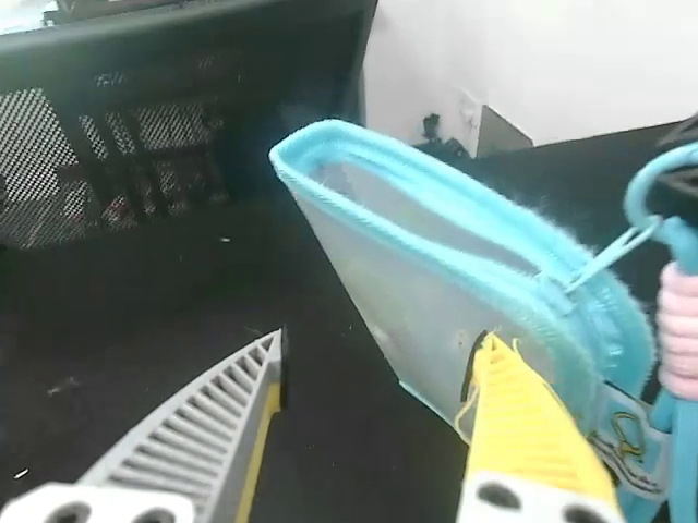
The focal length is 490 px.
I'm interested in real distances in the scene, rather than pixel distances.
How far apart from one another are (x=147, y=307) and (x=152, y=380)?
9.0 cm

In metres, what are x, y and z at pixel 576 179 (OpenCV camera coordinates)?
(0.254, -0.081, 0.530)

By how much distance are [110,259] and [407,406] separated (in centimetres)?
35.0

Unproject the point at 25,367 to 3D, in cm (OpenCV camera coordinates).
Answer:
(-25.5, 9.2, 40.8)

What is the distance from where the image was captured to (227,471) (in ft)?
0.273

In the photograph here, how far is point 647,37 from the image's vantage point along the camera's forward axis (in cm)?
68.9

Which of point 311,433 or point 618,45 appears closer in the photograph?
point 311,433

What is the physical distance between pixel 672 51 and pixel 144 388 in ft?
2.465

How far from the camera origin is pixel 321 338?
394 millimetres

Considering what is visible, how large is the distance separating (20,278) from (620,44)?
853 mm

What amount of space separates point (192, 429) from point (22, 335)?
1.420 feet

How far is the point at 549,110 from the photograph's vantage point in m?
0.962

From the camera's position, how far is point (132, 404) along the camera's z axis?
0.365 m

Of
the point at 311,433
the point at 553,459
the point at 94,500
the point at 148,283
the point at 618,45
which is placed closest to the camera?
the point at 94,500

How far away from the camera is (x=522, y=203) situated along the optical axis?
0.507m

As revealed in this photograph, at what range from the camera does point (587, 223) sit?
0.468 m

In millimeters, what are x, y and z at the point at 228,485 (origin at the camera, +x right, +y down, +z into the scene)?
(-18, 38, 83)

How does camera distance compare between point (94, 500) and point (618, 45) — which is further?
point (618, 45)

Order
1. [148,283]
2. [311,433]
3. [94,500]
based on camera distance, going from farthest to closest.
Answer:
[148,283], [311,433], [94,500]

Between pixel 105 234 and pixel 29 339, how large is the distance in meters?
0.154

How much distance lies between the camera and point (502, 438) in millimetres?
103

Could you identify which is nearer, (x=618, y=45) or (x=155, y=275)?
(x=155, y=275)

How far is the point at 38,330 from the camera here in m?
0.442
